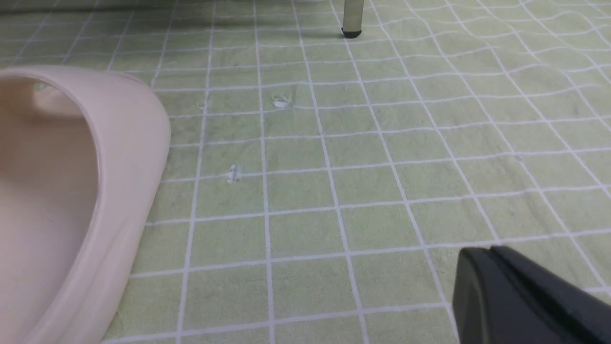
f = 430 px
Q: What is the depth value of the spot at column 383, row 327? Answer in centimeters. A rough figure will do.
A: 24 cm
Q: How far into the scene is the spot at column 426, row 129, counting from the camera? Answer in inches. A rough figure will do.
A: 14 in
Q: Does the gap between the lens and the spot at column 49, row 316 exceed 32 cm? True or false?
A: false
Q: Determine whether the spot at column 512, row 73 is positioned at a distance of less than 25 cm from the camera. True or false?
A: false
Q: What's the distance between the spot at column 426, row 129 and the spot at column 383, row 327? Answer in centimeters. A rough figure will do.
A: 19 cm
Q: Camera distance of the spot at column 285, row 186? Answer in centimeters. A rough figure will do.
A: 32 cm
